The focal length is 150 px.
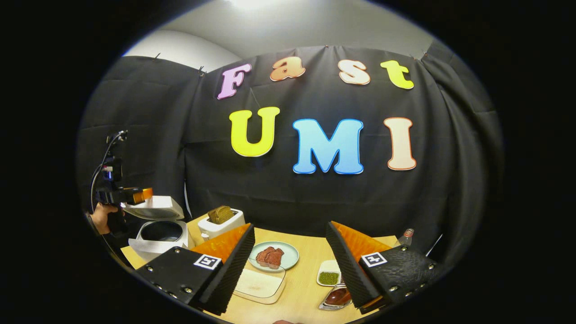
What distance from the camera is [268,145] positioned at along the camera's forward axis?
727 millimetres

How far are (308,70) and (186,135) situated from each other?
96.6 cm

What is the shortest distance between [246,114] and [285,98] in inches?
9.57

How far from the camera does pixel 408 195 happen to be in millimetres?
538

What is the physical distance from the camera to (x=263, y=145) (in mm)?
734

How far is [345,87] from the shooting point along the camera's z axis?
630mm

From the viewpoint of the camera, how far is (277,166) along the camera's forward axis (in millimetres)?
725

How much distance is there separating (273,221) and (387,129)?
0.81 m

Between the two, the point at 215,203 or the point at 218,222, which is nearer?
the point at 218,222

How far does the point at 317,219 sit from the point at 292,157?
1.245ft

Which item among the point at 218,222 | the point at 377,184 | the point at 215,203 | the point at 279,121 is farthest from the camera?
the point at 215,203

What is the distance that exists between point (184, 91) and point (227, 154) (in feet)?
2.55

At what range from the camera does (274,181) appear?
2.398ft

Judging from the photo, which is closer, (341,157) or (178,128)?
(341,157)

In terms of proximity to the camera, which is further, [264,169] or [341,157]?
[264,169]

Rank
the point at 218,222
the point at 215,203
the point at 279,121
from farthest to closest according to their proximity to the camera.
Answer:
the point at 215,203 → the point at 279,121 → the point at 218,222

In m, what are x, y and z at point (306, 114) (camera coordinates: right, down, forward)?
(0.084, -0.284, 0.685)

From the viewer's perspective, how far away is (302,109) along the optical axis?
68.9 cm

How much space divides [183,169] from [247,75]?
0.89m

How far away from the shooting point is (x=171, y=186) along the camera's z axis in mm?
776

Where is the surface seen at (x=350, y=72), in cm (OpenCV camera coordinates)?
(35.4, -60.3, 62.1)

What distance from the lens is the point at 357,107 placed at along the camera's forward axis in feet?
2.03

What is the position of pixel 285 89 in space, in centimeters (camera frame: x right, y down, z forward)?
(-2.5, -47.3, 71.0)
